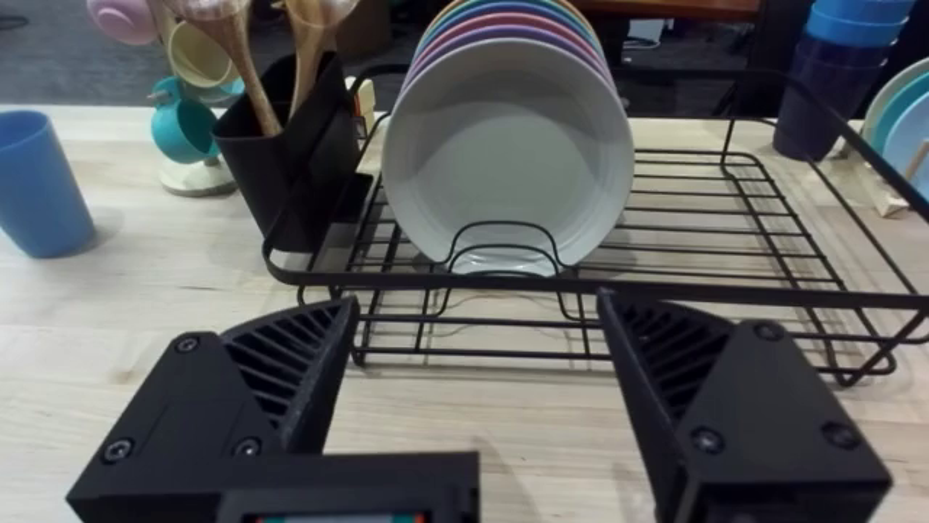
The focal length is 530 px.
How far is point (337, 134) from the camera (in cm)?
43.1
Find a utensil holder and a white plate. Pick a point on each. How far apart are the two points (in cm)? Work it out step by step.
Utensil holder: at (298, 151), depth: about 35.9 cm
White plate: at (508, 161), depth: about 38.4 cm
Offset across the image: about 14.4 cm
Depth offset = 38.4 - 35.9 = 2.5 cm
Total distance = sqrt(offset across the image^2 + depth offset^2) = sqrt(14.4^2 + 2.5^2) = 14.6 cm
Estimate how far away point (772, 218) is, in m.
0.478
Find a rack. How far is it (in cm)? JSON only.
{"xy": [558, 285], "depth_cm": 27.8}
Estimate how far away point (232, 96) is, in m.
0.509
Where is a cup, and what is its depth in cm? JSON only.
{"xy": [42, 180], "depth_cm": 40.6}
